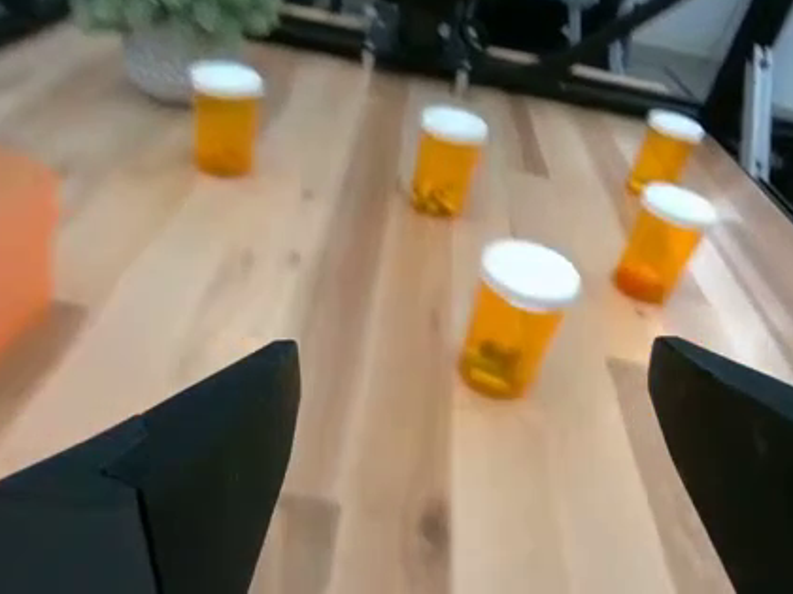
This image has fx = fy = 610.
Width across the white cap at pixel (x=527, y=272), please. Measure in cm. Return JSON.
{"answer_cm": 4.6}

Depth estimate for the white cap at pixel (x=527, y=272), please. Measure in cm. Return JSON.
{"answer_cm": 27.8}

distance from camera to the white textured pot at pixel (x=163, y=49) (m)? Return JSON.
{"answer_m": 0.462}

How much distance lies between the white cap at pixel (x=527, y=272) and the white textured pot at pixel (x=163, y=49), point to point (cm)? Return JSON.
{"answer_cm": 34.9}

